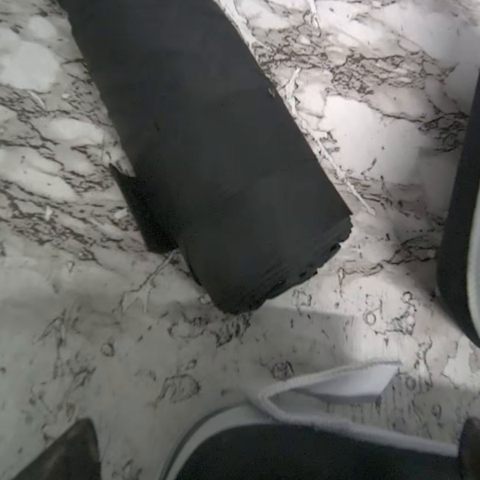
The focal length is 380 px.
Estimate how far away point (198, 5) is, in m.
0.147
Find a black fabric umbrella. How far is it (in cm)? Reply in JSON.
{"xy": [229, 193], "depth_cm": 12.4}
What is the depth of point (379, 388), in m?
0.158
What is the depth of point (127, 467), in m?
0.123
